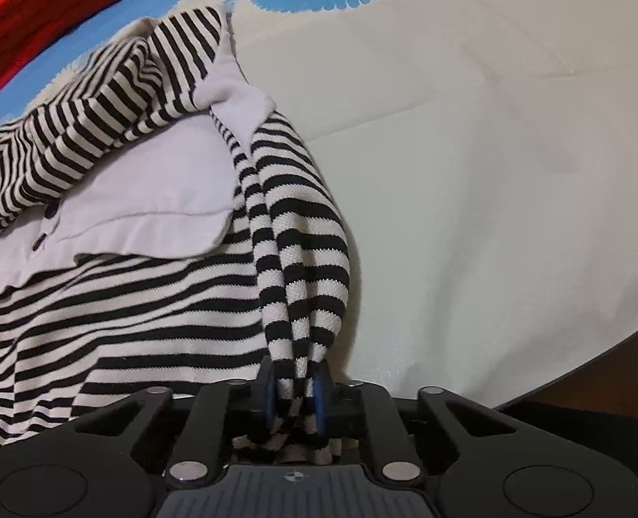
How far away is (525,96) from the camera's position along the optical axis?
0.716ft

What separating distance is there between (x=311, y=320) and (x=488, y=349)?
0.09m

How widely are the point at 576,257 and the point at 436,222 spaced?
0.286ft

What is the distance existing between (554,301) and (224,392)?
0.17 m

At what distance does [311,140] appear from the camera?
0.24 metres

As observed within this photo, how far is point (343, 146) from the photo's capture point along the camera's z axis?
231mm

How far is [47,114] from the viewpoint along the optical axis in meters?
0.27

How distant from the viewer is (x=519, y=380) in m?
0.15

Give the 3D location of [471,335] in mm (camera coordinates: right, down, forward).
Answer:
(75, 36, 162)

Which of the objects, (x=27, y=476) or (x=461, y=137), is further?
(x=461, y=137)

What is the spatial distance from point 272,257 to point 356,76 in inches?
7.78

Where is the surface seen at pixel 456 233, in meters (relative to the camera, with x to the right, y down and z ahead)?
(0.075, -0.014, 0.188)

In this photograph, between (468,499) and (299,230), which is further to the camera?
(299,230)

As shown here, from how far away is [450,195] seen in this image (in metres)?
0.20

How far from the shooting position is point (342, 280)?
14.6cm

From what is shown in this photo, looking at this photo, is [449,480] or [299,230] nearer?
[449,480]

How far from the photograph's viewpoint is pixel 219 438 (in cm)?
6.4
